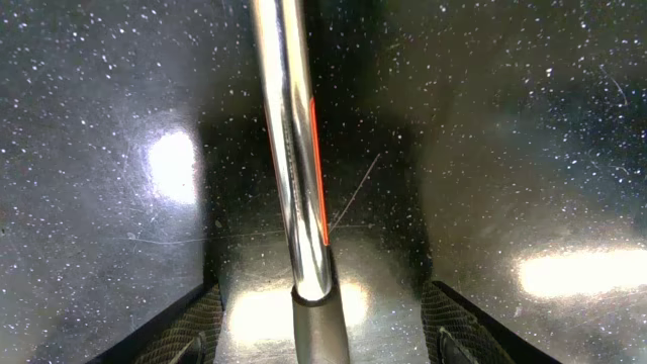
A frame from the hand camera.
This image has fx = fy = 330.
Compute the depth of point (331, 230) in camera coordinates. Measure in centimeters. A rough figure will do. Don't use digits.
Nine centimetres.
Compute the depth of point (538, 87) in camera coordinates. Measure in centimeters. A rough figure will do. Don't use digits.
Eight centimetres.
Compute the depth of point (247, 218) in camera coordinates. Measure in centimeters. A rough figure will do. Don't use digits.
Nine centimetres.
Compute the depth of point (254, 302) in camera coordinates. Measure in centimeters. A rough figure will do. Don't use digits.
Ten centimetres.
Compute the depth of point (113, 33) in camera coordinates. Measure in centimeters. A rough figure will do. Don't use digits.
Seven centimetres.
Compute the depth of point (536, 106) in camera coordinates. Measure in centimeters. A rough figure will do. Don't use digits.
Eight centimetres.
How far away from the viewer does point (520, 79) sit, in centimeters? A rough figure will do. Don't use digits.
Seven centimetres.
